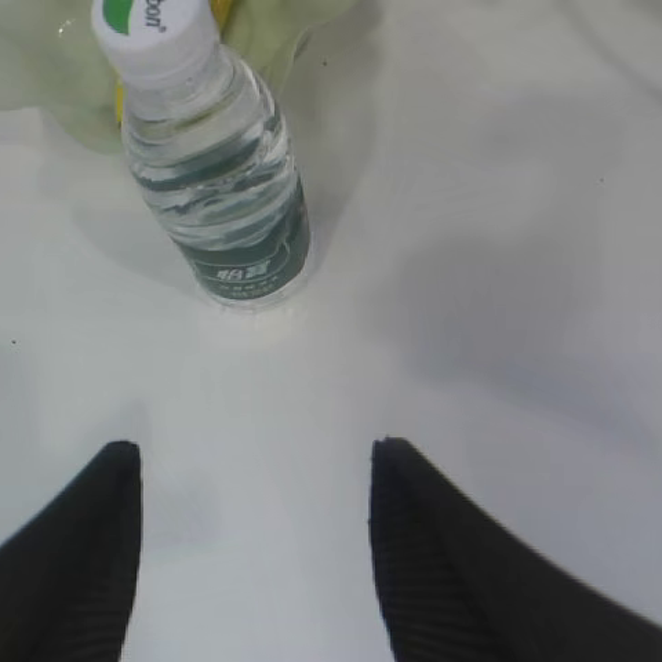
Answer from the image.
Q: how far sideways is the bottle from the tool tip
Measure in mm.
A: left: 15 millimetres
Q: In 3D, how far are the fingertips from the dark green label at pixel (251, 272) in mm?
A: 171 millimetres
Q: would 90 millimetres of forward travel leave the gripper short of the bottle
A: yes
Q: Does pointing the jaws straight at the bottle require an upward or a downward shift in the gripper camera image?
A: up
